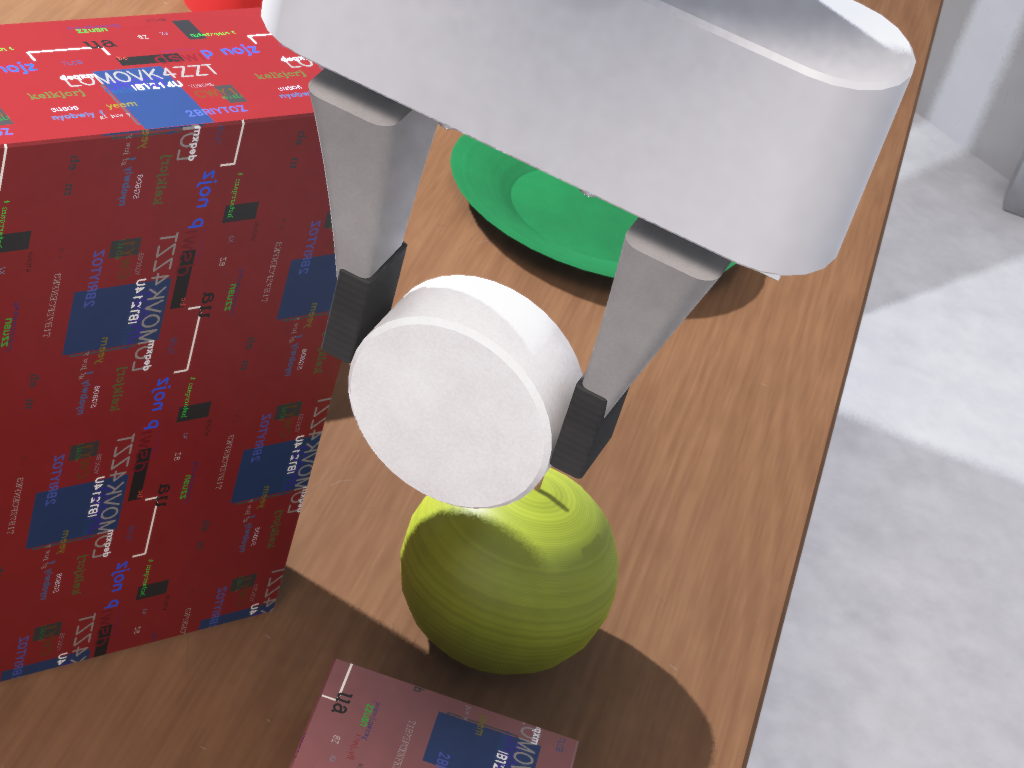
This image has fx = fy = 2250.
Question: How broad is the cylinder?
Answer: 5.0 cm

